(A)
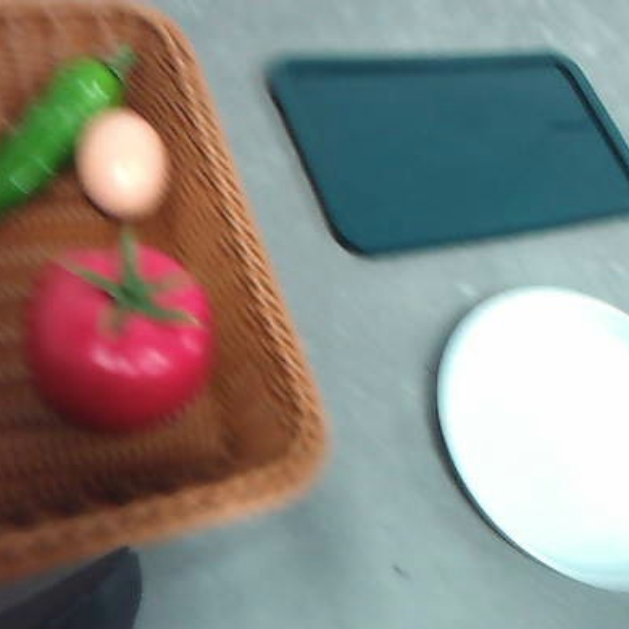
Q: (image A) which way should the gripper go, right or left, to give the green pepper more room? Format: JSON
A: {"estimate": "right"}
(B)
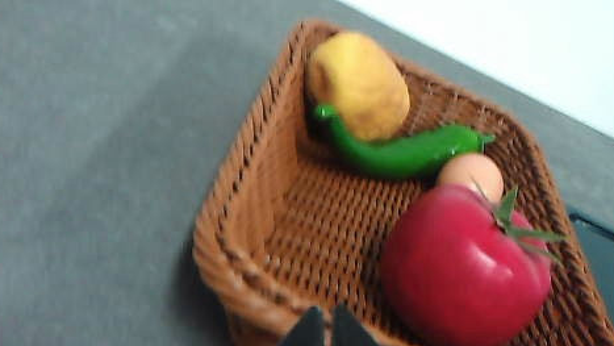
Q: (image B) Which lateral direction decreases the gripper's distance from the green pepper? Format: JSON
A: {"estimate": "right"}
